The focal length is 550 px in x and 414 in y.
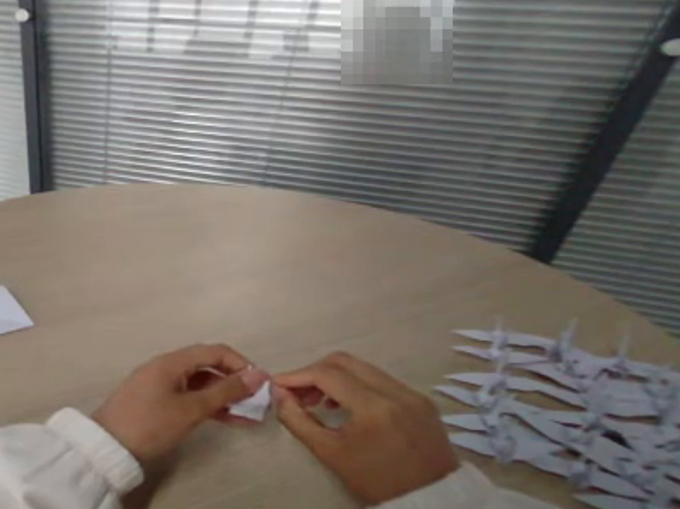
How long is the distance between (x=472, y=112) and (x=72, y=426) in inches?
45.08

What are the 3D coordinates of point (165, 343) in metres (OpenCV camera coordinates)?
(-0.155, 0.109, 0.484)

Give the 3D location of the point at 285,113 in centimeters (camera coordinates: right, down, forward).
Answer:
(-11.3, -38.9, 115.8)

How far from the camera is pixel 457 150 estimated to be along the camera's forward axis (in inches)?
49.20

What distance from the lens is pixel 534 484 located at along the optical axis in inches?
16.68

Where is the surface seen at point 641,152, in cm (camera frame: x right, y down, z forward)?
(47.9, -23.7, 116.8)

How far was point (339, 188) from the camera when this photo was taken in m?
1.265

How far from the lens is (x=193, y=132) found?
3.824 ft

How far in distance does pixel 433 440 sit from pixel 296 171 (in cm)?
100.0

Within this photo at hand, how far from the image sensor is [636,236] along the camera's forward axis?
1.281 metres

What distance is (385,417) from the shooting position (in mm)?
313

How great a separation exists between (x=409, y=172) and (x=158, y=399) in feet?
3.364

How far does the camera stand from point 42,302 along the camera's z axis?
0.485 metres

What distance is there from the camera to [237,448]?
0.383 m

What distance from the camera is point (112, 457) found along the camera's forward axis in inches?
10.61
